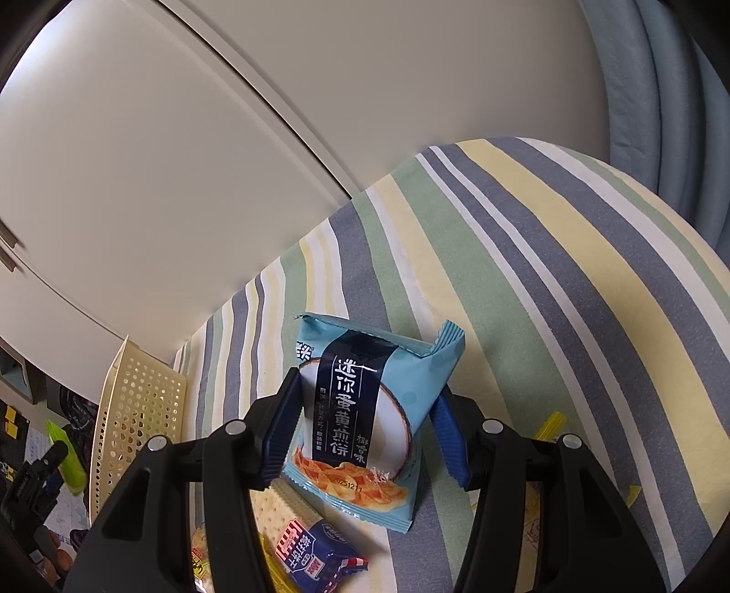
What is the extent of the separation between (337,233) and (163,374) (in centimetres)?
28.3

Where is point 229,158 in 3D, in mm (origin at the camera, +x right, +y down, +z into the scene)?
(-134, -142, 230)

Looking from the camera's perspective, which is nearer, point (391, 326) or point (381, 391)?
point (381, 391)

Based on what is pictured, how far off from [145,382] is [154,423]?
0.05 meters

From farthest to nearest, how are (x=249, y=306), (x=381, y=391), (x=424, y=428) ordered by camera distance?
(x=249, y=306), (x=424, y=428), (x=381, y=391)

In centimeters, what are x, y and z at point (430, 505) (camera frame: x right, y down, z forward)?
(3.4, 10.4, 11.3)

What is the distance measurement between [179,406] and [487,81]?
0.53 meters

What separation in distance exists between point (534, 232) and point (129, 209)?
1.297ft

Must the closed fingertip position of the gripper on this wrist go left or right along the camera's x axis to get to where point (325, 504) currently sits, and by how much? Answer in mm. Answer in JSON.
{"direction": "left", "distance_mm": 25}

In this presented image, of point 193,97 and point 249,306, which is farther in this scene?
point 249,306

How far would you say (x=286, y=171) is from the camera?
25.7 centimetres

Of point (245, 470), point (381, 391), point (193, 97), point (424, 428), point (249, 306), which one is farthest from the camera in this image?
point (249, 306)

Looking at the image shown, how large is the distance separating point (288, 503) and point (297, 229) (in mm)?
269

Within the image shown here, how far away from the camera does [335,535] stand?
0.12 m

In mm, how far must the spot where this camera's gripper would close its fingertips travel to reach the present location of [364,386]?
30

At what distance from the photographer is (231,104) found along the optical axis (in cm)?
19.2

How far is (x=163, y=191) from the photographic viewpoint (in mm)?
230

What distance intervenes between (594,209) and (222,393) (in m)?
0.37

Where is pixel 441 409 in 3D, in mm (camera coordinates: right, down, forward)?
(28, 39, 93)

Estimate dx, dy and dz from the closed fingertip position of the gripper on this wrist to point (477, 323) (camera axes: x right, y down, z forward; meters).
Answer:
(0.065, -0.024, 0.025)

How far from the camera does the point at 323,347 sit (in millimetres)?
108

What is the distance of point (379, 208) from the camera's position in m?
0.27

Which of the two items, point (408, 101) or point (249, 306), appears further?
point (249, 306)

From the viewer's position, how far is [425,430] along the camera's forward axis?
13.9 cm

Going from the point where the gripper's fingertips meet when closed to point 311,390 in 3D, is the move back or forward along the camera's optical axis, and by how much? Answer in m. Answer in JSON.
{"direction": "back", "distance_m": 0.023}

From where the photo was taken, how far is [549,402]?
109 millimetres

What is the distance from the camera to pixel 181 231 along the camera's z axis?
0.27 metres
